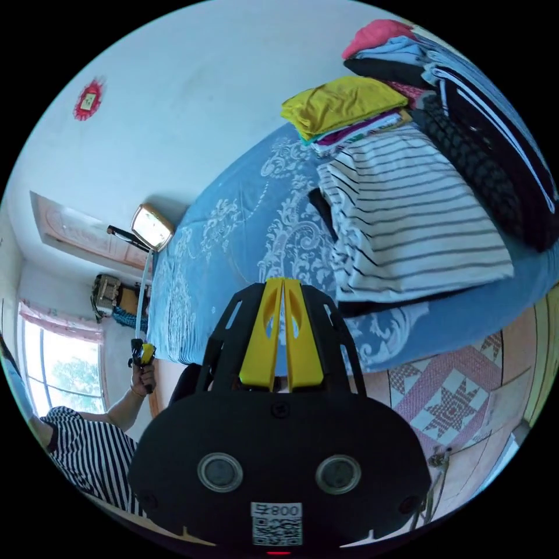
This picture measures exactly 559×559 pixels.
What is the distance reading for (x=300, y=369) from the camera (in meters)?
0.063

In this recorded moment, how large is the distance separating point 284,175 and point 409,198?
0.445 metres

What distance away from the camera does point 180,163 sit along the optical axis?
77.7 centimetres

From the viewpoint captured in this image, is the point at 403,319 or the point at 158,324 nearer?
the point at 403,319

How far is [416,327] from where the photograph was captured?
21.3cm

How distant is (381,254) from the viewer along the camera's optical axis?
0.243m

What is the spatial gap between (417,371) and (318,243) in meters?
0.799

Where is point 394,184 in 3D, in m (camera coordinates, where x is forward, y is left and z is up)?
(0.250, -0.230, 0.201)

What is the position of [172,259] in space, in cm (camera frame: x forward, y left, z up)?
(102.3, 80.2, 16.7)

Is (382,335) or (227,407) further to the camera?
(382,335)

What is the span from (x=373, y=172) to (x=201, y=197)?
3.708 ft

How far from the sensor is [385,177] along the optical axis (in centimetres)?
26.2

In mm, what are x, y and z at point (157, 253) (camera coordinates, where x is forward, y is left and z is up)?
(1345, 1264, 302)

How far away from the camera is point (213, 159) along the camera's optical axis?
818 millimetres

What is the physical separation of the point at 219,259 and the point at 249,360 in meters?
0.615

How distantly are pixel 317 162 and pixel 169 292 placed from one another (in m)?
1.069

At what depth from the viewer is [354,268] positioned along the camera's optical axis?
248 millimetres

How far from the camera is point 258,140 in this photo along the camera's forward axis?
2.466 ft

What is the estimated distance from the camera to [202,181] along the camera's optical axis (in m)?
0.958

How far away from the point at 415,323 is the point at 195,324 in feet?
2.349

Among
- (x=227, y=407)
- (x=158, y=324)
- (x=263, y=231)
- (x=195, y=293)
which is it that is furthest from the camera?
(x=158, y=324)

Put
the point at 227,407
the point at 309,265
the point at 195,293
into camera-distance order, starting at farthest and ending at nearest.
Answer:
the point at 195,293 → the point at 309,265 → the point at 227,407
